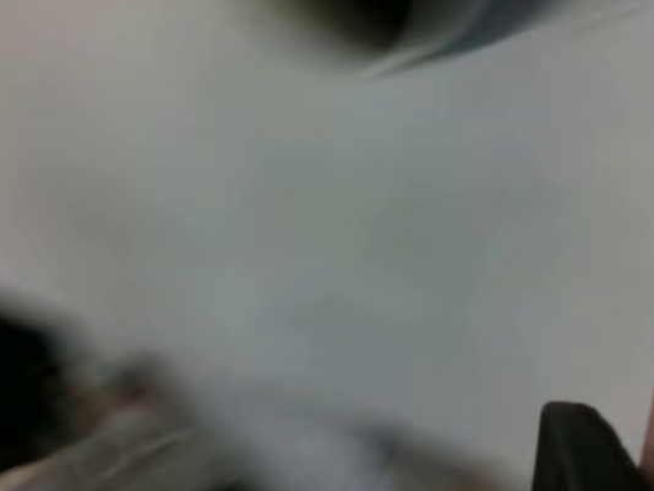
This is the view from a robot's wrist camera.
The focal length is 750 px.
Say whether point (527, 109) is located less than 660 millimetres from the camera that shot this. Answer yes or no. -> Yes.
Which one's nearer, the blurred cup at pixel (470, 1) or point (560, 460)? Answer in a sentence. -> Between the blurred cup at pixel (470, 1) and point (560, 460), the one that comes first in depth is point (560, 460).
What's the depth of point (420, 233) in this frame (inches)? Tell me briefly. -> Point (420, 233) lies at roughly 13.7 inches from the camera.
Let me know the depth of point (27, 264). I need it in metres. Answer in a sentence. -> From where the picture was taken, point (27, 264) is about 0.661 metres away.
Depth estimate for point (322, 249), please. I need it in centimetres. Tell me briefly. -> The camera sees point (322, 249) at a depth of 40.1 centimetres.
